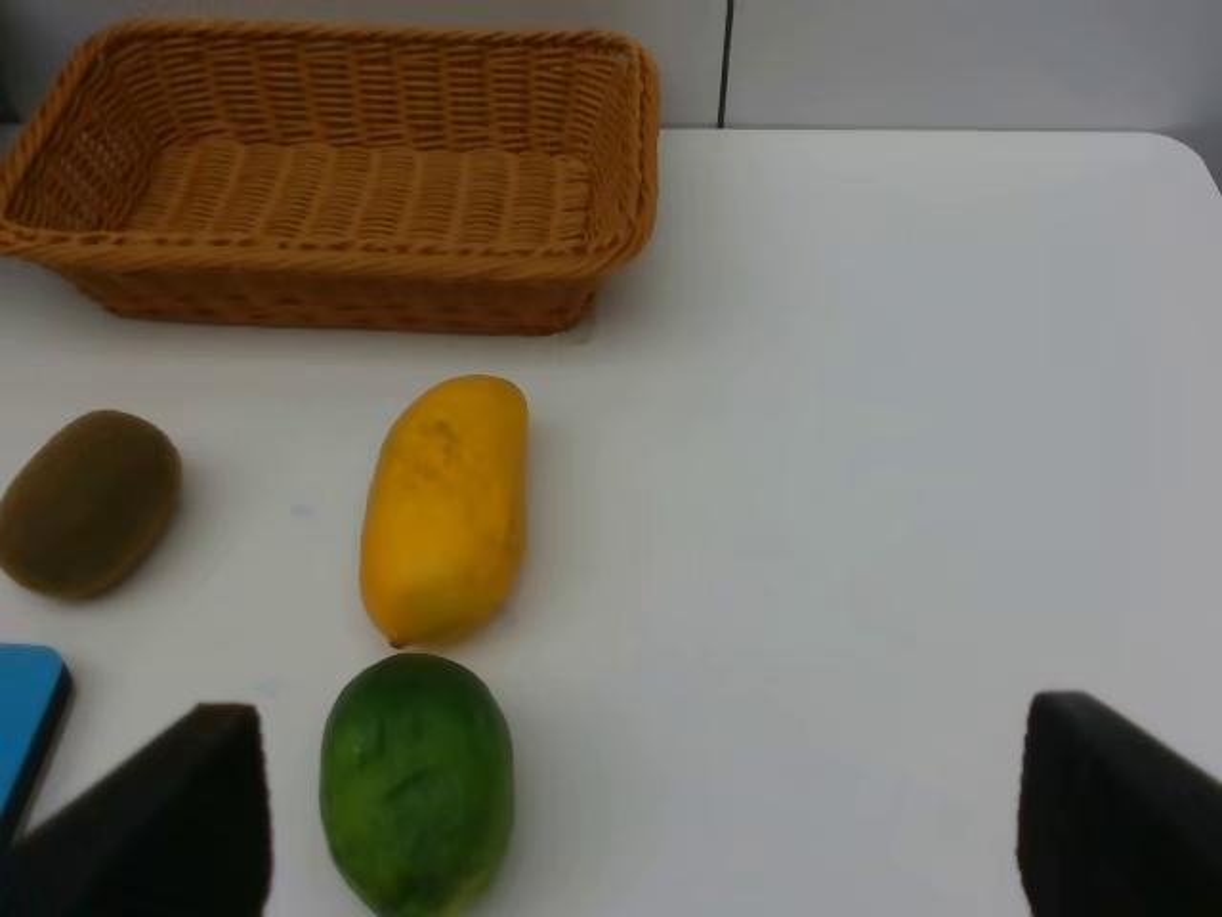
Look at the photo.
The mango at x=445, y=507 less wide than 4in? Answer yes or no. Yes.
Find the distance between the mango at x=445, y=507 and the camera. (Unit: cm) 40.5cm.
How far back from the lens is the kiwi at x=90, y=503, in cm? 42.8cm.
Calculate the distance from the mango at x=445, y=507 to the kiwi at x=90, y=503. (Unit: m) 0.135m.
